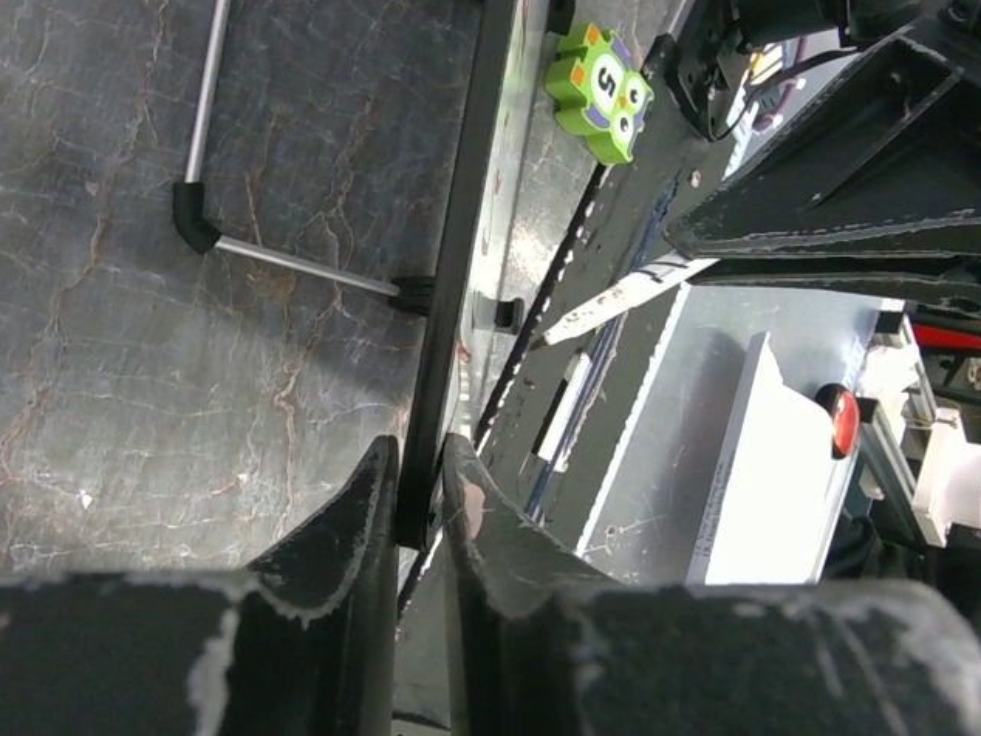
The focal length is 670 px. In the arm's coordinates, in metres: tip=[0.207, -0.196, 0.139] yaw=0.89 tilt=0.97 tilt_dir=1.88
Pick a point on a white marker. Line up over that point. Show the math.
White marker: pixel (670, 271)
Going straight down, the gripper lands at: (202, 384)
Offset right in the image ≈ 0.100 m
Offset up in the image ≈ 0.041 m
Image right, in the arm's axes = (cos(yaw), sin(yaw)) = (cos(0.89), sin(0.89)) = (0.629, 0.777)
Image up, in the arm's axes = (-sin(yaw), cos(yaw)) = (-0.777, 0.629)
Move = offset right × image right + offset up × image up = 0.100 × (0.629, 0.777) + 0.041 × (-0.777, 0.629) = (0.031, 0.103) m
Target = tip + move = (0.207, -0.196) + (0.031, 0.103) = (0.238, -0.093) m
Distance to move = √(0.031² + 0.103²) = 0.108 m
Lined up before moving (within 0.02 m)? 0.108 ≥ 0.02, so no
